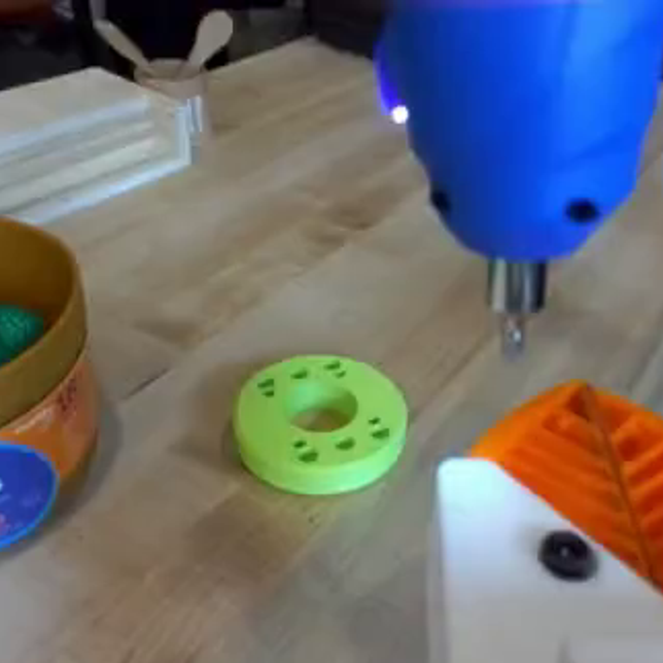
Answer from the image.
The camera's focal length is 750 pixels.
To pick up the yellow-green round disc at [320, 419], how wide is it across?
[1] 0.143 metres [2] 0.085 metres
[2] 0.085 metres
